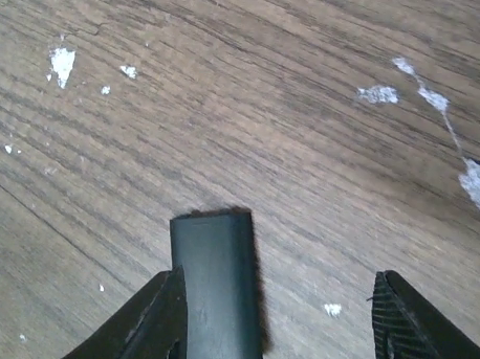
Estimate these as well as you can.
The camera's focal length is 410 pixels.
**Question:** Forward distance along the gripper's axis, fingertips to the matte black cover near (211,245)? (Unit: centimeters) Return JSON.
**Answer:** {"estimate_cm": 6.6}

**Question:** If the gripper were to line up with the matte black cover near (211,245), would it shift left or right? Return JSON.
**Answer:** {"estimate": "left"}

